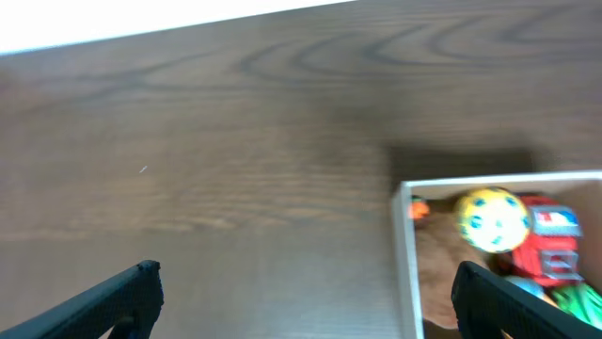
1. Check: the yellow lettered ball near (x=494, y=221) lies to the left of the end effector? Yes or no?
no
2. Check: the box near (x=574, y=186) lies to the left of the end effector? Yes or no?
no
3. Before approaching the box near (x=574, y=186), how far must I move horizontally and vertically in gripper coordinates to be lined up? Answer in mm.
Aligning the claw with the box near (x=574, y=186) in the gripper's own frame takes 275 mm to the right and 78 mm down.
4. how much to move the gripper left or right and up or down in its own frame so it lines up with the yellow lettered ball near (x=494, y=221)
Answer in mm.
Move 181 mm to the right and 98 mm down.
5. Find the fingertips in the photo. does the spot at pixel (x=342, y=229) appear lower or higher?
The spot at pixel (x=342, y=229) is higher in the photo.
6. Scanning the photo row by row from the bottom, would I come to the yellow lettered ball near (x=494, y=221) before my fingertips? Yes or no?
No.
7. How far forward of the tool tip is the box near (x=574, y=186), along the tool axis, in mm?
Approximately 197 mm.
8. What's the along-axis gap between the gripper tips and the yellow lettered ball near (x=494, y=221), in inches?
Roughly 6.5 in ahead of the tips.
